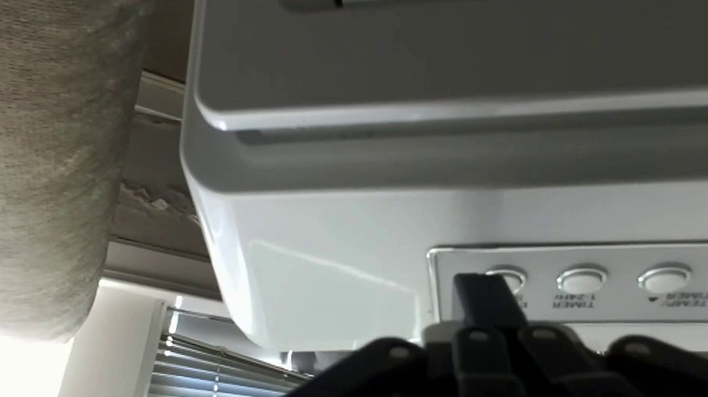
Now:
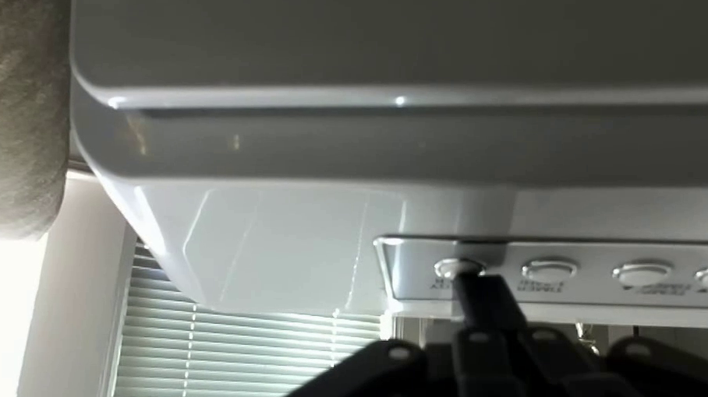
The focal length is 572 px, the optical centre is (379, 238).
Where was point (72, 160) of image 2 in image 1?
[107, 265]
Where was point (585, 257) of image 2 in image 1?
[612, 262]
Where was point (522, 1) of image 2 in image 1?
[545, 36]
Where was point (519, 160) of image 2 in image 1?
[550, 166]
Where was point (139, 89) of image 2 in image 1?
[243, 112]
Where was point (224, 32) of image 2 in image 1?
[312, 67]
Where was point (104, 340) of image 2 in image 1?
out of view
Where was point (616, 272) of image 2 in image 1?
[641, 279]
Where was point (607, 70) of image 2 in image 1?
[617, 82]
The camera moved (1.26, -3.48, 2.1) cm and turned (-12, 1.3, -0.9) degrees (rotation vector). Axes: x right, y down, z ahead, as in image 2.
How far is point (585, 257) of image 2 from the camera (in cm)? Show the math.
Same point in image 1: (612, 262)
Lens distortion: small
With the camera's turn undone = (612, 262) rotated by (12, -1.3, 0.9) degrees = (600, 145)
Parallax in y = 145 − 257 = -112 px
Pixels from centre = 145 − 238 = -93 px
Depth = (focal length × move down − pixels from centre × move ahead) ÷ parallax = (572 × (-3.48) − (-93) × 2.1) ÷ (-112) = (-1990.56 − (-195.3)) ÷ (-112) = -1795.26 ÷ (-112) = 16.0 cm
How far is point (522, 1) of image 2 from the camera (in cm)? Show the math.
Same point in image 1: (545, 36)
Lens distortion: small
With the camera's turn undone = (545, 36) rotated by (12, -1.3, 0.9) degrees = (552, -107)
Parallax in y = -107 − 1 = -108 px
Pixels from centre = -107 − 238 = -345 px
Depth = (focal length × move down − pixels from centre × move ahead) ÷ parallax = (572 × (-3.48) − (-345) × 2.1) ÷ (-108) = (-1990.56 − (-724.5)) ÷ (-108) = -1266.06 ÷ (-108) = 11.7 cm
